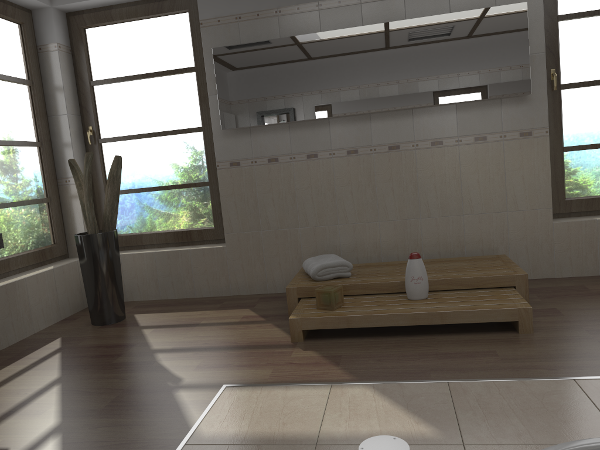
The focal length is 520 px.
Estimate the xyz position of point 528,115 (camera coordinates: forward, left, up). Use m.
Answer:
(3.61, -1.58, 0.76)

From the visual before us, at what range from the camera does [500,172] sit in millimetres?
3688

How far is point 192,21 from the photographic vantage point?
4.09m

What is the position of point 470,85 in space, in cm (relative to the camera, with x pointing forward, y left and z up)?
(357, -117, 96)

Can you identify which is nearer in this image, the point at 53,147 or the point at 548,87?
the point at 548,87

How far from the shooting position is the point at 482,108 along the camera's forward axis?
3652 mm

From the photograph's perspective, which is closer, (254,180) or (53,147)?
(254,180)

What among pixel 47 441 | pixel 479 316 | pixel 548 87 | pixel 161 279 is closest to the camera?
pixel 47 441

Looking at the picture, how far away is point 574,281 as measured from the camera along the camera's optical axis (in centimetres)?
358

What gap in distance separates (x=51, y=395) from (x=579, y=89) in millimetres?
3845

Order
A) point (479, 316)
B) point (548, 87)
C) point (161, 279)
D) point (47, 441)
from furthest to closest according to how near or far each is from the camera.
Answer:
point (161, 279) > point (548, 87) > point (479, 316) > point (47, 441)

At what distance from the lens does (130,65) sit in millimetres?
4250

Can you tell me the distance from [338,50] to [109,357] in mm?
2526

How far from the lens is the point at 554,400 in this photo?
6.46ft

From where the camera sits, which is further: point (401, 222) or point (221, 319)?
point (401, 222)

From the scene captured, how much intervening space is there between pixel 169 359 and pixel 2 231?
1750 millimetres

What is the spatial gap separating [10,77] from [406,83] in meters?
2.89

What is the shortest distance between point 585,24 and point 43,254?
14.2ft

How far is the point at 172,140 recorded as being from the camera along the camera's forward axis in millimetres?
4272

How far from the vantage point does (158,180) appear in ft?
14.2

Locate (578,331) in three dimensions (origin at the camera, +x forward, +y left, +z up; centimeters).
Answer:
(264, -142, -54)

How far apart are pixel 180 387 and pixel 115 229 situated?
5.41 feet

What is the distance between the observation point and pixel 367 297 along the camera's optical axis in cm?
317
